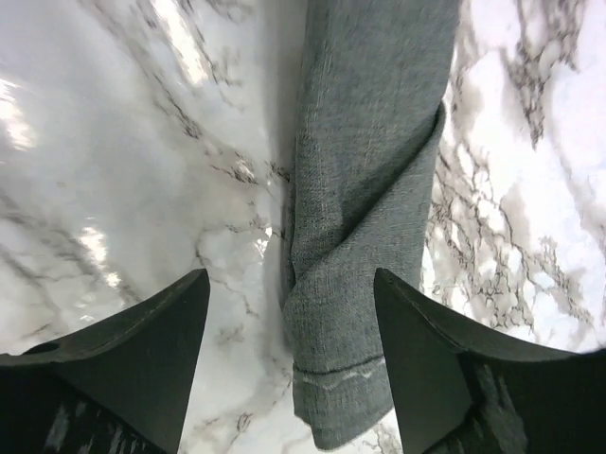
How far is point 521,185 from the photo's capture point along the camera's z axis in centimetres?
25.8

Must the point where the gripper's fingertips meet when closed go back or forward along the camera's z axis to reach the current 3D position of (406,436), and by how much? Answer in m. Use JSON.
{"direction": "back", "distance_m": 0.046}

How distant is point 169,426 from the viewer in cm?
10.4

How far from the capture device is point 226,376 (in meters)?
0.212

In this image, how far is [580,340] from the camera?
341 mm

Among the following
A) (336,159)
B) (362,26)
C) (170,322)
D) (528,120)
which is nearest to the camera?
(170,322)

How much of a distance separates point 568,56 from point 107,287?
30.9 cm

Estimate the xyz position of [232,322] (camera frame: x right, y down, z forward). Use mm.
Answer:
(-40, 51, 204)

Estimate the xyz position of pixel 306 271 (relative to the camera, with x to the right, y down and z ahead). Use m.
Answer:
(0.000, 0.021, 0.183)

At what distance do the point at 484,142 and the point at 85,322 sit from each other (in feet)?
0.811

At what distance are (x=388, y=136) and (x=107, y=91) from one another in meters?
0.126

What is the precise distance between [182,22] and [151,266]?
11.1cm

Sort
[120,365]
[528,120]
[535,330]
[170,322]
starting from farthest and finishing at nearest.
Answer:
[535,330] > [528,120] > [170,322] > [120,365]

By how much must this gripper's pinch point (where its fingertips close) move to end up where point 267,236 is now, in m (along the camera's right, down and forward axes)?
(-0.014, -0.015, 0.049)

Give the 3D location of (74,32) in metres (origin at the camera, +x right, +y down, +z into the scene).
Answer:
(-0.091, -0.077, 0.144)

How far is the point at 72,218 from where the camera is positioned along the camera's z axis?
6.37 inches

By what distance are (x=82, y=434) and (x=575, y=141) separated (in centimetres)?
32.5

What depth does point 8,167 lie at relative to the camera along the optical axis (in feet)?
0.487

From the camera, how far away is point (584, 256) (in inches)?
12.11

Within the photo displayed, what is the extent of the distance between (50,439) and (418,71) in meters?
0.178

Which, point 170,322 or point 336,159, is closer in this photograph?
point 170,322

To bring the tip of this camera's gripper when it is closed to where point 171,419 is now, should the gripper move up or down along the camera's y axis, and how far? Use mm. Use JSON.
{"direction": "down", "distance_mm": 35}

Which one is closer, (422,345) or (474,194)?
(422,345)

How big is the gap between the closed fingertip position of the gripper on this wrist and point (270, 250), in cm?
5.4

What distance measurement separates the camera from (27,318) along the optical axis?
0.545 ft

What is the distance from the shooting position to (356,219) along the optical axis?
18.9cm

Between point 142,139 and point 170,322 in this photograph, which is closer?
point 170,322
